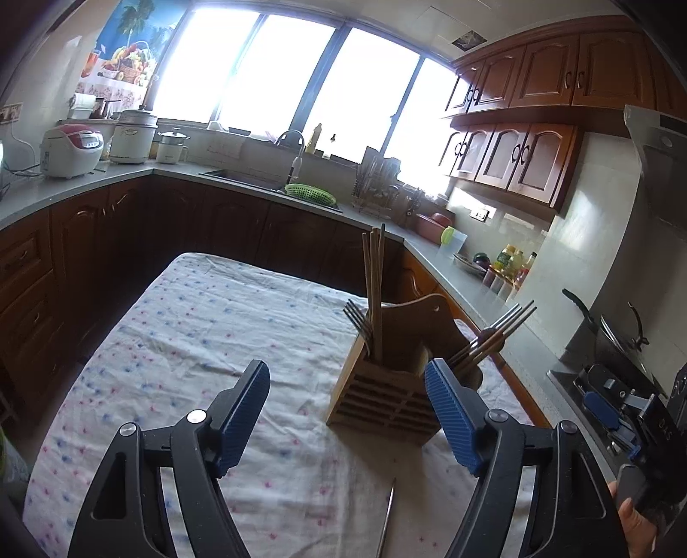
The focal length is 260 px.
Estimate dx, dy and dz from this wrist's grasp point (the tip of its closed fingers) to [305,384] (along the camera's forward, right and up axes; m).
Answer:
(0.202, -0.049, -0.086)

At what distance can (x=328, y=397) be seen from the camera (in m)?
0.325

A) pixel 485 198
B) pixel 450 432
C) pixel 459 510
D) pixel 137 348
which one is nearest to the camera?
pixel 450 432

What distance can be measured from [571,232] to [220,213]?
1480 mm

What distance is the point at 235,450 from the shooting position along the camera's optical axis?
0.066 metres

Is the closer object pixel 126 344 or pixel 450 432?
pixel 450 432

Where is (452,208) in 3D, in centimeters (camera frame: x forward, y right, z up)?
(192.3, 82.8, 62.2)

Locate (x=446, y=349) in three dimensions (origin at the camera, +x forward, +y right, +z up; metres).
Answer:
(0.281, 0.112, -0.066)

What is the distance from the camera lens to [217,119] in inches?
59.08

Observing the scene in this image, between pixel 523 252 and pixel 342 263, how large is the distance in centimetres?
99.2

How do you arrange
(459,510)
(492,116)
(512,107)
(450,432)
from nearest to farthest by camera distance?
(450,432) → (459,510) → (512,107) → (492,116)

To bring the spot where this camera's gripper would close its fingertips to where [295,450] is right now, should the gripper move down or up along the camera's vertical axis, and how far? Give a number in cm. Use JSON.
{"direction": "down", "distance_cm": 13.5}

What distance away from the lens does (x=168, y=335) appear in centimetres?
30.8

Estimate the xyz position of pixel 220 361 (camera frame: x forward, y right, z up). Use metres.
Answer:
(0.311, -0.156, -0.090)

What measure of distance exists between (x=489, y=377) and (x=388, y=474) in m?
0.330

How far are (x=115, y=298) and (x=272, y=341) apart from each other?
1.004m

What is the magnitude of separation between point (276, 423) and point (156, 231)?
129.4 centimetres

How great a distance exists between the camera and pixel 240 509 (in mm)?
169

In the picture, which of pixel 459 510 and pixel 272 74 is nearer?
pixel 459 510

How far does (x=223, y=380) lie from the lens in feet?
0.942

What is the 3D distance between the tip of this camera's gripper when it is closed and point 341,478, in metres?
0.189

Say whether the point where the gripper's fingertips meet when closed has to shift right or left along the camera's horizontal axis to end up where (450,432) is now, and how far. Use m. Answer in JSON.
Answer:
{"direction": "right", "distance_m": 0.036}

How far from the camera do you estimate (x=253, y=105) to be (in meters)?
1.508

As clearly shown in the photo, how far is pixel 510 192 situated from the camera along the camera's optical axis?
1.103m

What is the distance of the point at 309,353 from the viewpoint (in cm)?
38.9

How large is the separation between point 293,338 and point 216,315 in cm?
12.4

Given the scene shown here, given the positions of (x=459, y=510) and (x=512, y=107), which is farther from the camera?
(x=512, y=107)
